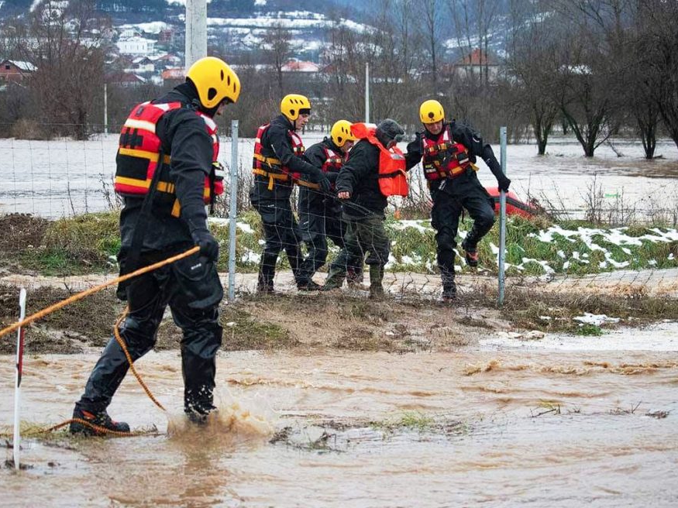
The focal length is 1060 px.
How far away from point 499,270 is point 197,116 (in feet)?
18.7

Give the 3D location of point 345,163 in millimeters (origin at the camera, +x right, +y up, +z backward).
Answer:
(72, 931, -10988)

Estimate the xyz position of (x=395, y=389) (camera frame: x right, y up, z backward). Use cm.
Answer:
(41, -99, -776)

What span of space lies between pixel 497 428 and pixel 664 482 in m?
1.24

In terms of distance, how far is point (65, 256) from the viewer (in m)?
12.8

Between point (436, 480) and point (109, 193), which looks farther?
point (109, 193)

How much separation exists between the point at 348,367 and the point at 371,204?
3096mm

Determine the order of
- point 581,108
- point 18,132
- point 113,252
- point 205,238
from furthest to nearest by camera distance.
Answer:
point 581,108 → point 18,132 → point 113,252 → point 205,238

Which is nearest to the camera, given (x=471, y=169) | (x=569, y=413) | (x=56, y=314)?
(x=569, y=413)

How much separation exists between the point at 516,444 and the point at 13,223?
33.7ft

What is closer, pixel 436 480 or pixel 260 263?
pixel 436 480

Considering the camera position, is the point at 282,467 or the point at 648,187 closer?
the point at 282,467

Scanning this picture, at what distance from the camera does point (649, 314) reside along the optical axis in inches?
430

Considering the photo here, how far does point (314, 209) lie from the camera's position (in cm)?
1186

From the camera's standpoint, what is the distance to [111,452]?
18.6ft

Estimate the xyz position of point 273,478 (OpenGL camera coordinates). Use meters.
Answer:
(-0.33, -1.15, -5.42)

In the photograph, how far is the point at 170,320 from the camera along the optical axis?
979cm

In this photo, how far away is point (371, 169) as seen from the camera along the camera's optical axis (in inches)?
435

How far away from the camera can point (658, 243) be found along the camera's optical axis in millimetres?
15149

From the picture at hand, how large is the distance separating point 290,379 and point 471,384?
1.36m

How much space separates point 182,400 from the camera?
7.11 meters

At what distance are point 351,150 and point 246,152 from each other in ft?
86.1

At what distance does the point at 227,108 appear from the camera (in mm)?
43891
